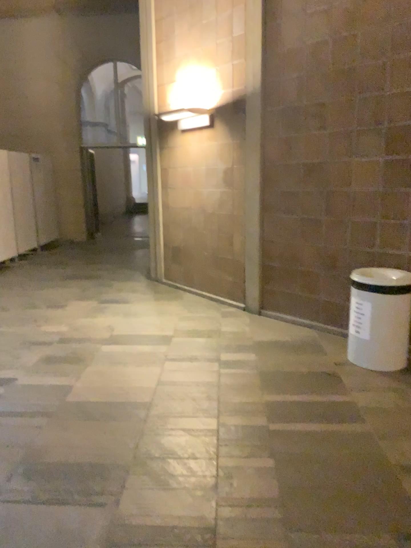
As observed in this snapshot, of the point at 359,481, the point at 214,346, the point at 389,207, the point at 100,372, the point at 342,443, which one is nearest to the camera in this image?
the point at 359,481

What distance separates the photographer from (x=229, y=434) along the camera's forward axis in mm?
2664

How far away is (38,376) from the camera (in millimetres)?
3453

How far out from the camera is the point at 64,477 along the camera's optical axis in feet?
7.51

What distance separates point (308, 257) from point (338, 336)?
2.58 ft

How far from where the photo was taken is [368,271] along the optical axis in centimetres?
360

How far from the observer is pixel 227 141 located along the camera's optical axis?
4.93m

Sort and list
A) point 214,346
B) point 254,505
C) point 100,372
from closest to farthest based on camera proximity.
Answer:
point 254,505
point 100,372
point 214,346

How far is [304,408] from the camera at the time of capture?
295 centimetres

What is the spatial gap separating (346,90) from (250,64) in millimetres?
1115

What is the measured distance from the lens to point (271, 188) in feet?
14.9

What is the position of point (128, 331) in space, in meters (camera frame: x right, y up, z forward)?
(-0.73, -0.61, 4.38)

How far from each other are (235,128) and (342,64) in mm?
1307

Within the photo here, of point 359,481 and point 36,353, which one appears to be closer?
point 359,481

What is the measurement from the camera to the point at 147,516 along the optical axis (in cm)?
204

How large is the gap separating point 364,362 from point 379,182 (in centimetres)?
146

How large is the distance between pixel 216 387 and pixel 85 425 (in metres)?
0.94

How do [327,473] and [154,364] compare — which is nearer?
[327,473]

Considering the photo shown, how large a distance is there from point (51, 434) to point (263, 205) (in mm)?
2947

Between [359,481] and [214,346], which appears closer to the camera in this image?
[359,481]

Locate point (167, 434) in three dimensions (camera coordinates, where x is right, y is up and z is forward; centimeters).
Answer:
(-22, -97, 267)

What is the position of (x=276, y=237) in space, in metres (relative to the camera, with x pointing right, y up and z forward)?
(0.72, 0.30, 4.61)

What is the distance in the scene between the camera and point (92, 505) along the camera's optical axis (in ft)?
6.88
